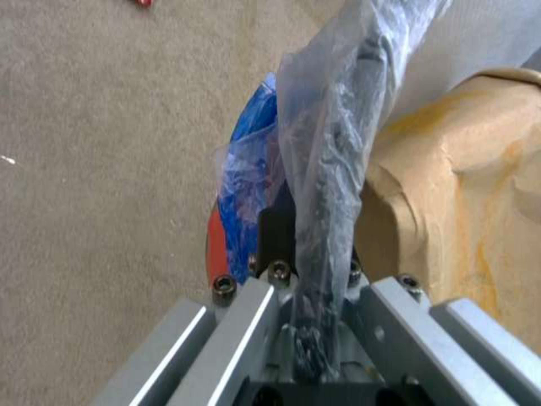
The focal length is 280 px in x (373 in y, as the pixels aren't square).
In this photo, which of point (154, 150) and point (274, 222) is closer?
point (274, 222)

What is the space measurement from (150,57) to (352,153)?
1.563 feet

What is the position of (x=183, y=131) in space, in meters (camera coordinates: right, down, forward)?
(-0.150, -0.090, 0.479)

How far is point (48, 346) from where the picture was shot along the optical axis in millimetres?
308

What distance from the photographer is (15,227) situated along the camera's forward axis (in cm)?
31.3

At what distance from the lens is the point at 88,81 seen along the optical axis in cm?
39.8

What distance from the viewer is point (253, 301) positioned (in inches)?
3.13

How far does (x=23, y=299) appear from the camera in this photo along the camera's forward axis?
0.304 metres

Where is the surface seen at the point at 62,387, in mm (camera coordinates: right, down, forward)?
(-234, 157, 308)

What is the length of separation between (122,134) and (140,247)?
0.428 feet

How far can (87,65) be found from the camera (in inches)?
15.79

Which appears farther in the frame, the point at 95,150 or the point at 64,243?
the point at 95,150

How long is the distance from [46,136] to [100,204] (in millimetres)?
89

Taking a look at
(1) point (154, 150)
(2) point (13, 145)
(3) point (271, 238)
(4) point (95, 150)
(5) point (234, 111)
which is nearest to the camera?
(3) point (271, 238)

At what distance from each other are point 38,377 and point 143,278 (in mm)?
132

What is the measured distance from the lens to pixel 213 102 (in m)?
0.535

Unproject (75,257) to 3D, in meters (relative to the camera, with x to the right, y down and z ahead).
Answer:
(-0.243, 0.053, 0.342)

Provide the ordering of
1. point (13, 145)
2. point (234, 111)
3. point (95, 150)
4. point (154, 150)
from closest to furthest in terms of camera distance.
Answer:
point (13, 145), point (95, 150), point (154, 150), point (234, 111)

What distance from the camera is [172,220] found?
43.2 cm

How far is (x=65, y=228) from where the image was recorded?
1.121ft

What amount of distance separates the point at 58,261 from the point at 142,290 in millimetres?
102

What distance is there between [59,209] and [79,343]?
0.126 metres
